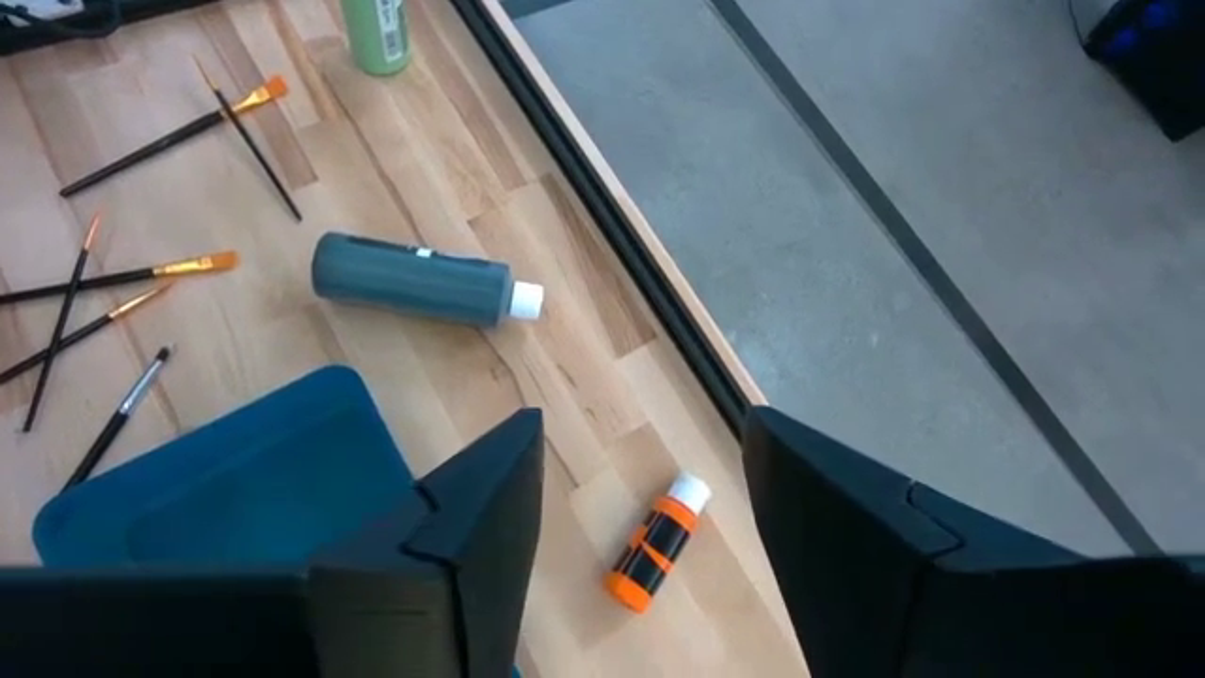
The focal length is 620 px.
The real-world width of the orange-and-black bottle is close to 1.3 inches.
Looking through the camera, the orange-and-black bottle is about 16.5 inches away.
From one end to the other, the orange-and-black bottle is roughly 3.9 inches.
